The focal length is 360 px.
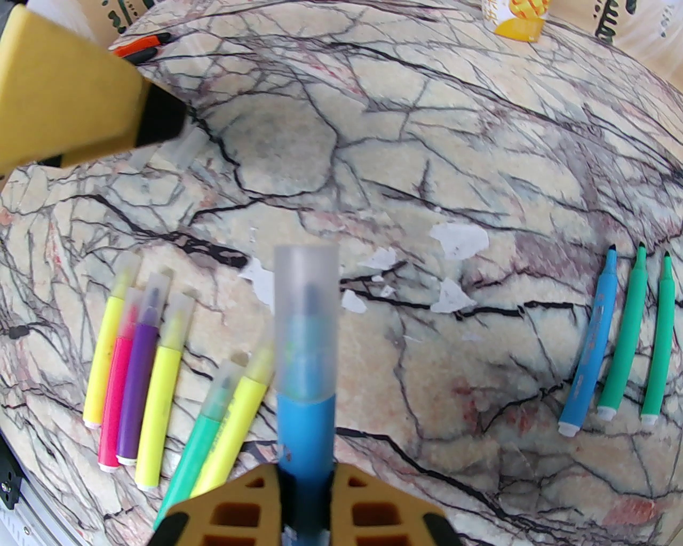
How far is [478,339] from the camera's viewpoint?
177 millimetres

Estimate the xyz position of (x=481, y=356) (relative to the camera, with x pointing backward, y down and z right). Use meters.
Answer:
(-0.174, 0.044, 0.094)

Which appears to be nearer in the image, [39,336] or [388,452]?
[388,452]

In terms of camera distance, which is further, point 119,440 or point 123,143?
point 119,440

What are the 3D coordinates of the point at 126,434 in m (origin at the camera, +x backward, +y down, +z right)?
(-0.190, 0.101, -0.116)

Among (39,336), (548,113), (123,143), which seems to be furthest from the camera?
(39,336)

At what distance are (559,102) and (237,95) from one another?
286mm

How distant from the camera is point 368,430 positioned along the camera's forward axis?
175 millimetres

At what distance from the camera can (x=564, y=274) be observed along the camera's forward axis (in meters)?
0.174

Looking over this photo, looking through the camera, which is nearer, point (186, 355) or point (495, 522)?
point (495, 522)

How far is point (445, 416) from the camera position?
0.551 feet

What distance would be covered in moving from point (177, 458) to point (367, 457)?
4.58 inches

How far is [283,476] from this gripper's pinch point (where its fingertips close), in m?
0.013

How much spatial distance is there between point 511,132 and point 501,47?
123mm

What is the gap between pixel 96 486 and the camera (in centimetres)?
19.4

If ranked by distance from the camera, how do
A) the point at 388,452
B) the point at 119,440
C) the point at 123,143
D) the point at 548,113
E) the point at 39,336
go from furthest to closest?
the point at 39,336 > the point at 548,113 > the point at 119,440 > the point at 388,452 > the point at 123,143

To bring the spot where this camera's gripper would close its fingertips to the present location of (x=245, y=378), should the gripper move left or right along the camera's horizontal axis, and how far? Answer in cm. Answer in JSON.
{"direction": "left", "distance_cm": 3.6}

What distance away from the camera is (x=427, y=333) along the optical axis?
0.185 metres

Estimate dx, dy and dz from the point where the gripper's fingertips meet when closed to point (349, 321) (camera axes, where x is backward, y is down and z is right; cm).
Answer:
(-10.8, -2.4, 2.1)

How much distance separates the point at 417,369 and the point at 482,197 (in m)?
0.115

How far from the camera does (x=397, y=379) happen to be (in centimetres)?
18.1

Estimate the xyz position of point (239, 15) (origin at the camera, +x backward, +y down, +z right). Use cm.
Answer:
(-35.2, -33.0, -8.6)

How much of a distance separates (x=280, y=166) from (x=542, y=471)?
0.855 ft

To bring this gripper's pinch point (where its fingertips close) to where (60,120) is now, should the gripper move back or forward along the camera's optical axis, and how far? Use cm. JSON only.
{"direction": "back", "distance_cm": 3.2}

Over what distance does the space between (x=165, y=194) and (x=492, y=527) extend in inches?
12.66

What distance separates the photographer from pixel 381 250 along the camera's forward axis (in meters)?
0.207

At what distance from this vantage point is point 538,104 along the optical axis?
0.711 feet
